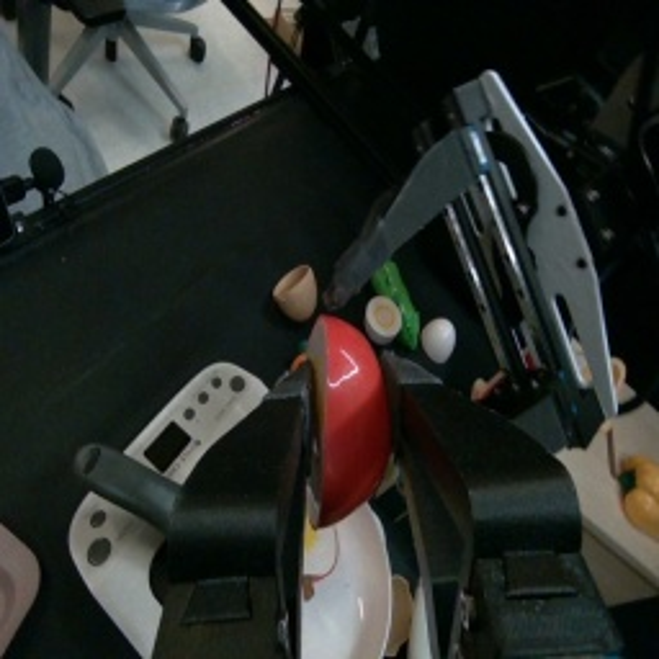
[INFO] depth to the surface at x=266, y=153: 48 centimetres
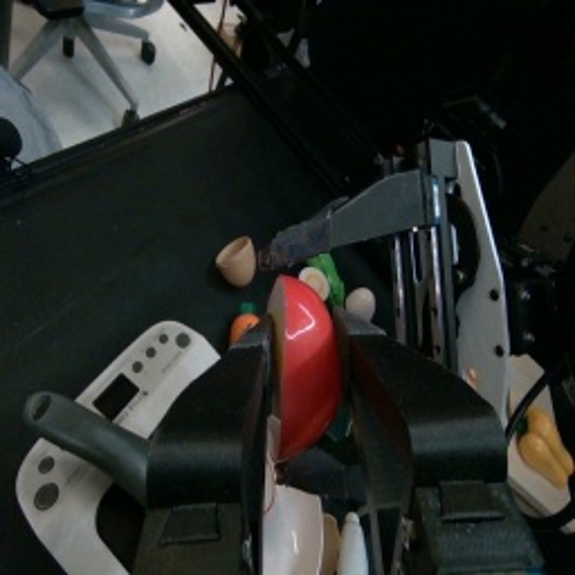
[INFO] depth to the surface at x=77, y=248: 31 centimetres
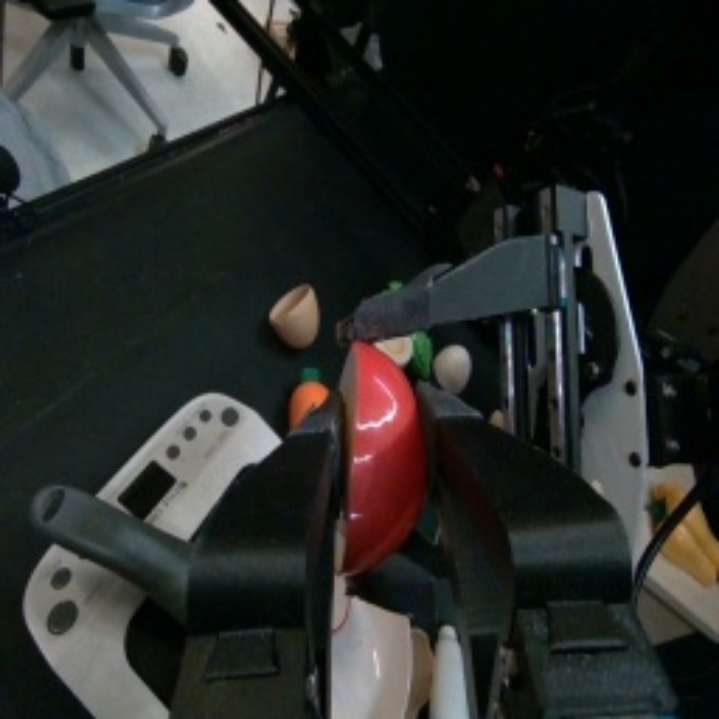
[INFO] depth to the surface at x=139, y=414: 29 centimetres
